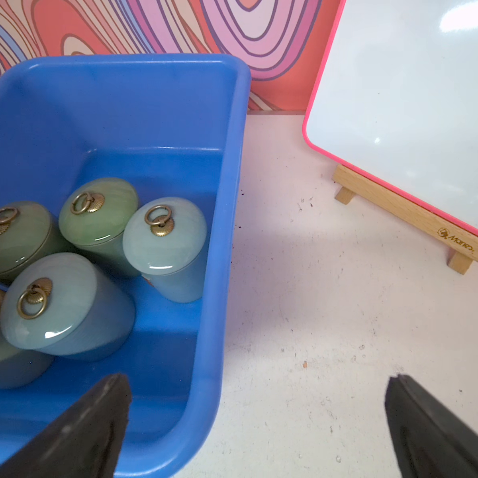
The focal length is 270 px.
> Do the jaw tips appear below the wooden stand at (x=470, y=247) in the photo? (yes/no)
Yes.
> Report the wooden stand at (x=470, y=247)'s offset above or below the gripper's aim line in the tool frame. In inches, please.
The gripper should go 2 in down.
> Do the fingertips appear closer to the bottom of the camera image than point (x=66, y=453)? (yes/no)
No.
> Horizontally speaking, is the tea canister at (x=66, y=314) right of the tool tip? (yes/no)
no
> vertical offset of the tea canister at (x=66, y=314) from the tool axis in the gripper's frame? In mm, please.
The gripper should go 62 mm down.
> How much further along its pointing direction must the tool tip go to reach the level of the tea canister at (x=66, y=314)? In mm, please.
I'd say 107 mm.
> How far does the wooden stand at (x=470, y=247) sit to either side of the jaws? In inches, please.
Roughly 9 in right.
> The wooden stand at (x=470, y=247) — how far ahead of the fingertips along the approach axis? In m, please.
About 0.19 m, forward only.
